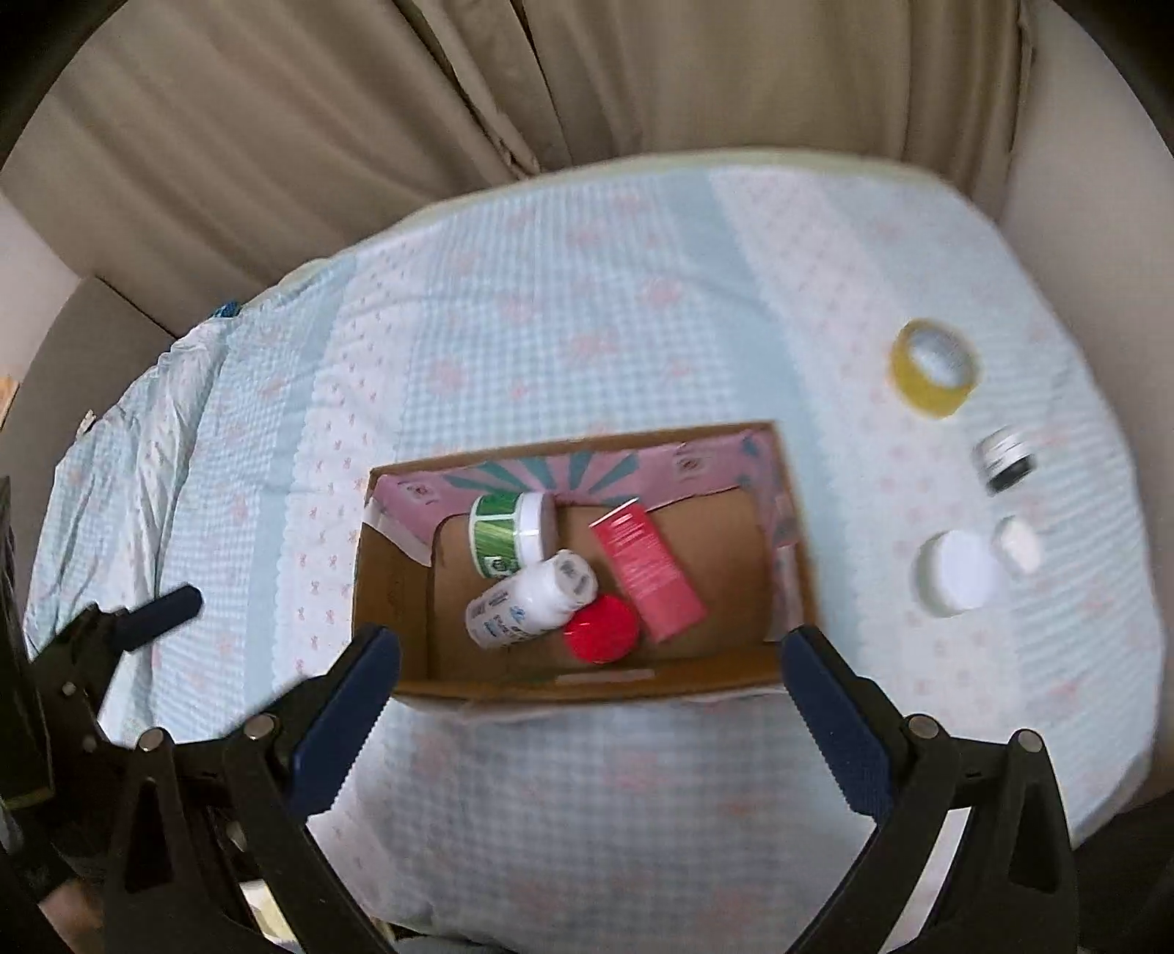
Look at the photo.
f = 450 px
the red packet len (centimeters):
10.2
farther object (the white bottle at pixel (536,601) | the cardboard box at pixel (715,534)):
cardboard box
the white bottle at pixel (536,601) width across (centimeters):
4.4
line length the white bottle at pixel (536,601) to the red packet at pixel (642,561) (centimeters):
8.2
